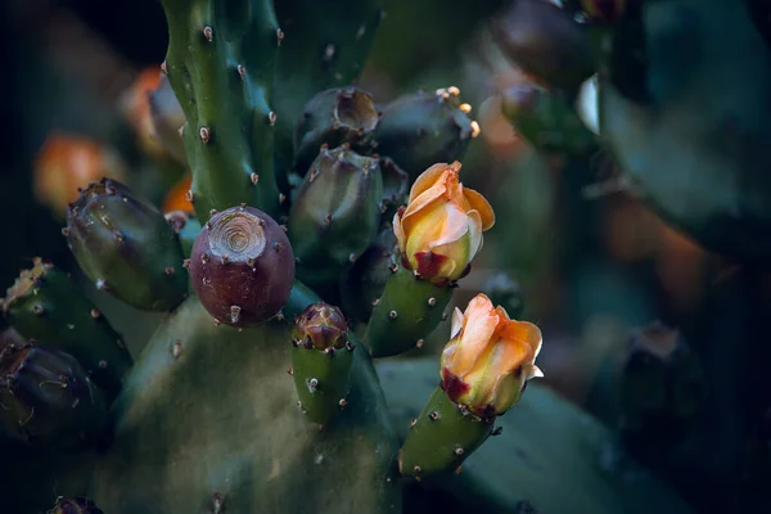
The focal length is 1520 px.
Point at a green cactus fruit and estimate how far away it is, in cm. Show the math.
Pixel: (659, 391)
Endpoints: (650, 456), (666, 327)
Apparent size = sqrt((666 - 650)**2 + (456 - 327)**2) = 130 px
True size ~ 6.7 cm
Distance = focal length * true size / apparent size = 1520 * 6.7 / 130 = 78.3 cm
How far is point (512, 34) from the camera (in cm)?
87.3
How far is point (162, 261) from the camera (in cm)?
64.5
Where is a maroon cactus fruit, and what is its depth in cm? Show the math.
Pixel: (242, 266)
Endpoints: (238, 207), (246, 325)
Apparent size = sqrt((246 - 238)**2 + (325 - 207)**2) = 118 px
True size ~ 4.6 cm
Distance = focal length * true size / apparent size = 1520 * 4.6 / 118 = 59.3 cm
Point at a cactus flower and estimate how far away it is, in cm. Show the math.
Pixel: (441, 225)
Endpoints: (433, 282), (454, 162)
Apparent size = sqrt((454 - 433)**2 + (282 - 162)**2) = 122 px
True size ~ 4.7 cm
Distance = focal length * true size / apparent size = 1520 * 4.7 / 122 = 58.6 cm
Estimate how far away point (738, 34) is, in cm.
85.6
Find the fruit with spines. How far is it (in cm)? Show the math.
Pixel: (336, 213)
Endpoints: (311, 284), (355, 153)
Apparent size = sqrt((355 - 311)**2 + (284 - 153)**2) = 138 px
True size ~ 5.8 cm
Distance = focal length * true size / apparent size = 1520 * 5.8 / 138 = 63.9 cm
